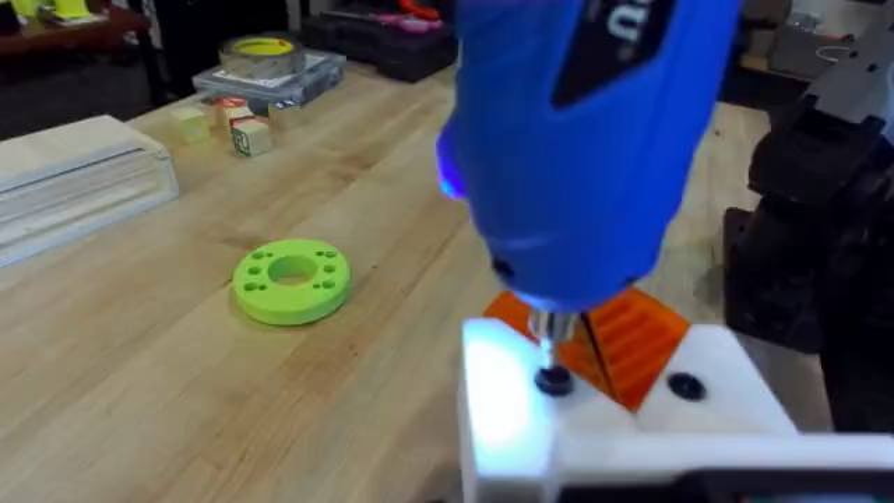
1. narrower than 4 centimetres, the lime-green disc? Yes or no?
no
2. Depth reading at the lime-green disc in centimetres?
around 41.9 centimetres
